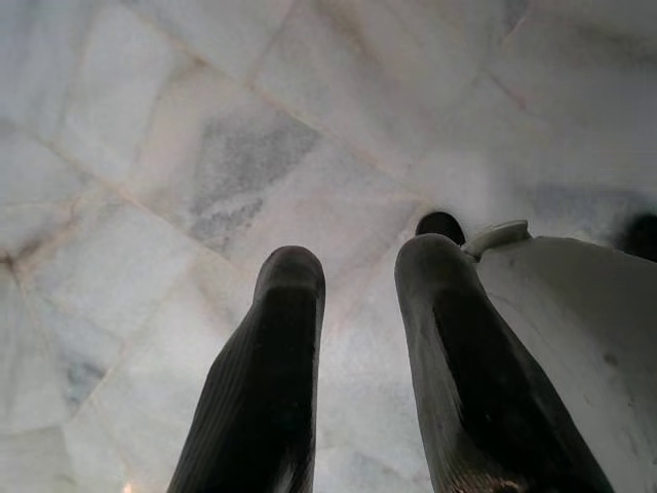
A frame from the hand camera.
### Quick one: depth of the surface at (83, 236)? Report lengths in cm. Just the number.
70.1

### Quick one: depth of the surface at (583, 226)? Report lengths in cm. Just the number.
59.4

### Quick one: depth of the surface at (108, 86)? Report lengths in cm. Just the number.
66.3

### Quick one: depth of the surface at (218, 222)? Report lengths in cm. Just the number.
66.7

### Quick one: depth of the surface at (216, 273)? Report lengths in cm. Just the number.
67.8

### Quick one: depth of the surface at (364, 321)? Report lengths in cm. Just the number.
64.9

